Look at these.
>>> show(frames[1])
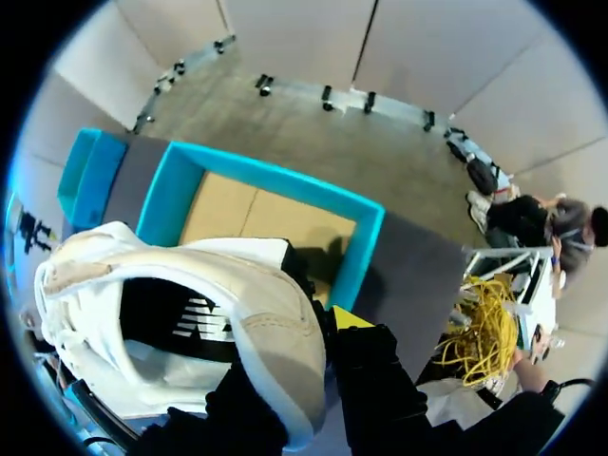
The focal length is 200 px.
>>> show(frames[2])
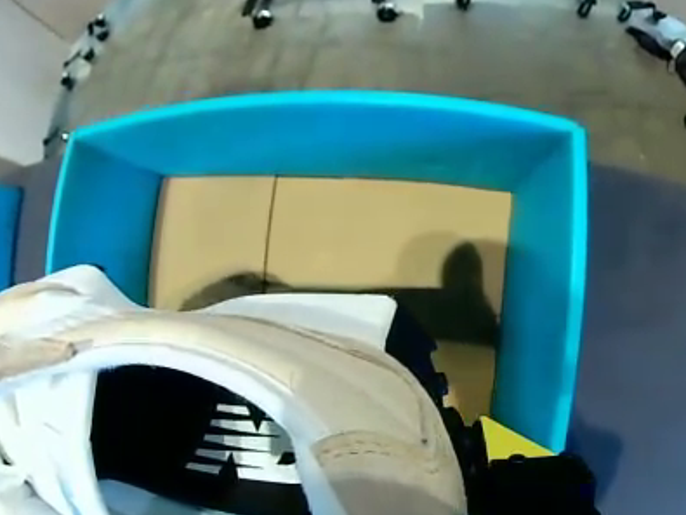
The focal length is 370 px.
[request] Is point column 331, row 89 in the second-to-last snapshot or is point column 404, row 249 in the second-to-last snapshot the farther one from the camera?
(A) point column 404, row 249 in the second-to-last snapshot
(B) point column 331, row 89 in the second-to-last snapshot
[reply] (B) point column 331, row 89 in the second-to-last snapshot
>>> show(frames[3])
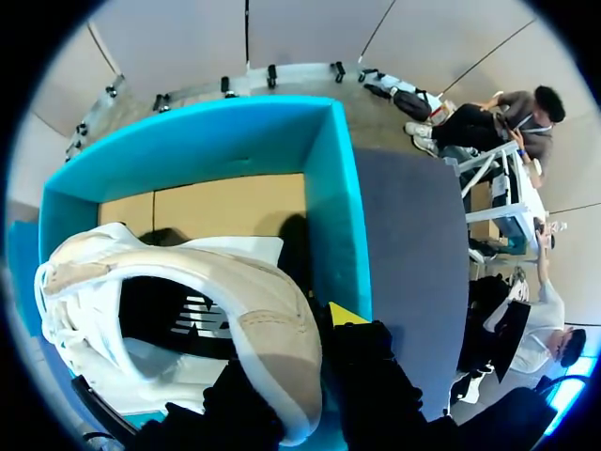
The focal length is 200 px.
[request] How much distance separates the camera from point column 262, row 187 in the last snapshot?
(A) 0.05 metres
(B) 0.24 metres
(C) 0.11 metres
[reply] (B) 0.24 metres
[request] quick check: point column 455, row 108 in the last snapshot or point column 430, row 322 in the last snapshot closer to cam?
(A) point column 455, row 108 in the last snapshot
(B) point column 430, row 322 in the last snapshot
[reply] (B) point column 430, row 322 in the last snapshot
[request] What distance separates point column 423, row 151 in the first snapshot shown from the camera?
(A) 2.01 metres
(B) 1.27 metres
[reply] (B) 1.27 metres
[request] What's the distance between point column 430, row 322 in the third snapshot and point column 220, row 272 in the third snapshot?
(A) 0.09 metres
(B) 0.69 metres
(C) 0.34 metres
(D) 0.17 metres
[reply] (C) 0.34 metres
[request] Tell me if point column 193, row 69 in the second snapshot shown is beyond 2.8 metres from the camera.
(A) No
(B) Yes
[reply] (A) No
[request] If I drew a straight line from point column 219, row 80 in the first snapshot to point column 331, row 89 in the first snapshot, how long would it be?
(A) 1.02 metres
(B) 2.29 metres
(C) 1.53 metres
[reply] (A) 1.02 metres
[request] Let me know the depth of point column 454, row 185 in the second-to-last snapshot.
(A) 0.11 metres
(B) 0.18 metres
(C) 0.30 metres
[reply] (C) 0.30 metres
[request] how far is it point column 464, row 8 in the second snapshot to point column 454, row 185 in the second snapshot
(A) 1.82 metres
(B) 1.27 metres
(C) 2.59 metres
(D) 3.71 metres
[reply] (B) 1.27 metres
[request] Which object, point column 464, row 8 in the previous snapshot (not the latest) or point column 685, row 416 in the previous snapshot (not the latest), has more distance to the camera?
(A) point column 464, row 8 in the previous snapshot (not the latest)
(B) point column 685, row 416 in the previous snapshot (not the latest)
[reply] (A) point column 464, row 8 in the previous snapshot (not the latest)
